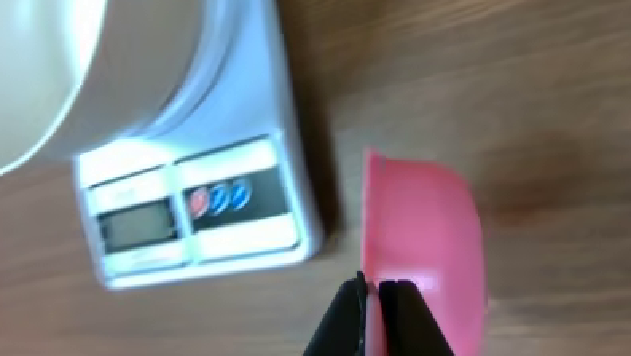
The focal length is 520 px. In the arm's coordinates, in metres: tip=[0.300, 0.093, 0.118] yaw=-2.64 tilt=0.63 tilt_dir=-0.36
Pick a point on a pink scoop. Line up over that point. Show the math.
Pink scoop: at (423, 225)
Spot straight below the gripper: (457, 252)
Gap right in the picture ≈ -0.009 m
Gap up in the picture ≈ 0.007 m
Picture right, in the arm's axes = (cos(yaw), sin(yaw)) = (cos(-2.64), sin(-2.64)) = (-0.877, -0.481)
Picture up, in the arm's axes = (-sin(yaw), cos(yaw)) = (0.481, -0.877)
Move = gap right * picture right + gap up * picture up = -0.009 * (-0.877, -0.481) + 0.007 * (0.481, -0.877) = (0.011, -0.002) m
New position = tip + move = (0.300, 0.093) + (0.011, -0.002) = (0.311, 0.091) m
Distance to move = sqrt(0.011^2 + (-0.002)^2) = 0.011 m
Lined up before moving (within 0.02 m)? 0.011 < 0.02, so yes
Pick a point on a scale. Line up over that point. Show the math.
Scale: at (196, 198)
Spot straight below the gripper: (457, 252)
Gap right in the picture ≈ -0.159 m
Gap up in the picture ≈ -0.002 m
Picture right, in the arm's axes = (cos(yaw), sin(yaw)) = (cos(-2.64), sin(-2.64)) = (-0.877, -0.481)
Picture up, in the arm's axes = (-sin(yaw), cos(yaw)) = (0.481, -0.877)
Move = gap right * picture right + gap up * picture up = -0.159 * (-0.877, -0.481) + (-0.002) * (0.481, -0.877) = (0.138, 0.078) m
New position = tip + move = (0.300, 0.093) + (0.138, 0.078) = (0.438, 0.171) m
Distance to move = sqrt(0.138^2 + 0.078^2) = 0.159 m
Lined up before moving (within 0.02 m)? 0.159 >= 0.02, so no
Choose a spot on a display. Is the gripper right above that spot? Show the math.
Display: at (136, 227)
Spot straight below the gripper: (457, 252)
Gap right in the picture ≈ -0.205 m
Gap up in the picture ≈ -0.021 m (as if seen from straight overhead; perspective puts the point's pixel above the landing spot)
Picture right, in the arm's axes = (cos(yaw), sin(yaw)) = (cos(-2.64), sin(-2.64)) = (-0.877, -0.481)
Picture up, in the arm's axes = (-sin(yaw), cos(yaw)) = (0.481, -0.877)
Move = gap right * picture right + gap up * picture up = -0.205 * (-0.877, -0.481) + (-0.021) * (0.481, -0.877) = (0.170, 0.117) m
New position = tip + move = (0.300, 0.093) + (0.170, 0.117) = (0.470, 0.210) m
Distance to move = sqrt(0.170^2 + 0.117^2) = 0.206 m
Lined up (within 0.02 m)? 0.206 >= 0.02, so no
